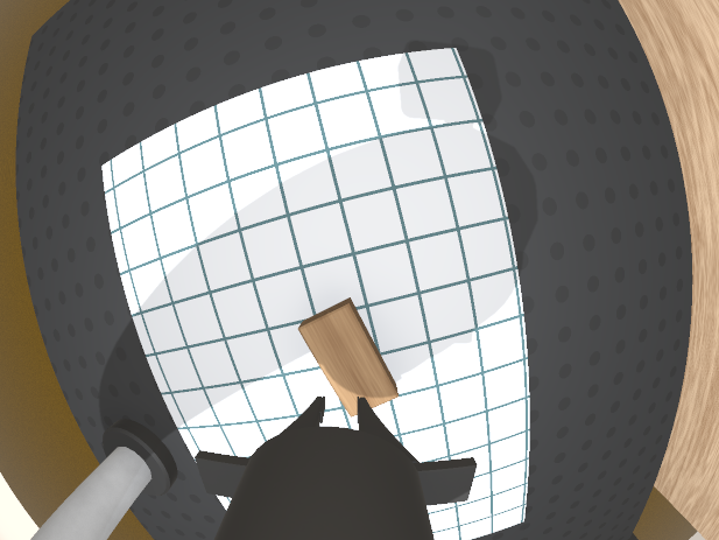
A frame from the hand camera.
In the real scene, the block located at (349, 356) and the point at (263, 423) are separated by 10.5cm, point to point.
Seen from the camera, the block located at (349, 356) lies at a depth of 19.9cm.
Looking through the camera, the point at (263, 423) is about 23.0cm away.
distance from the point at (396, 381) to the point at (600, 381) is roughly 20.0cm
